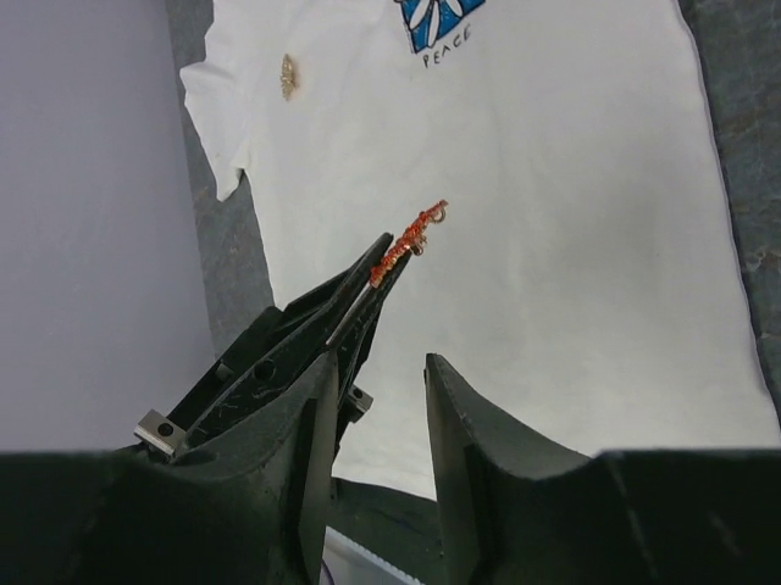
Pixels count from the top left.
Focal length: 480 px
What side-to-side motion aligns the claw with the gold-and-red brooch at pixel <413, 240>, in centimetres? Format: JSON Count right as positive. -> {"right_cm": 1.2}
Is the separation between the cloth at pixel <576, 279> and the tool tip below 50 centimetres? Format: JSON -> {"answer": true}
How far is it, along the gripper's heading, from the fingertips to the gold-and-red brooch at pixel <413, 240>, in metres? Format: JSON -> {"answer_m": 0.061}
